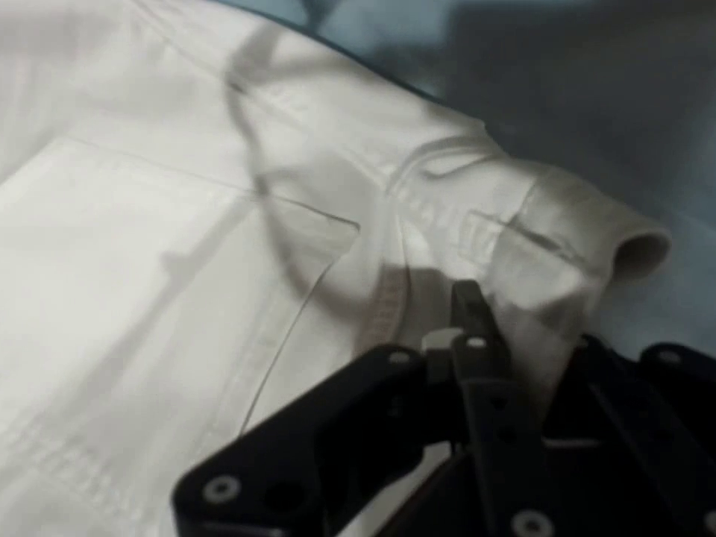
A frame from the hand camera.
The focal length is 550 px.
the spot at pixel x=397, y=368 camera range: 11.6 centimetres.
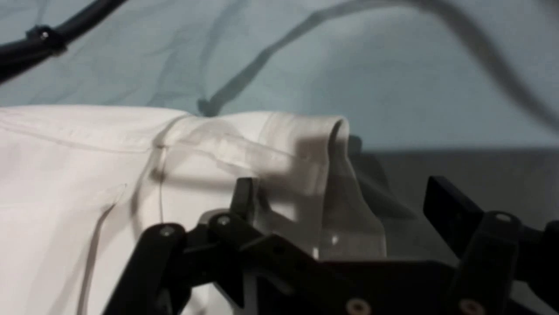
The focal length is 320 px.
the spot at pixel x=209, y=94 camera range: 23.6 centimetres.
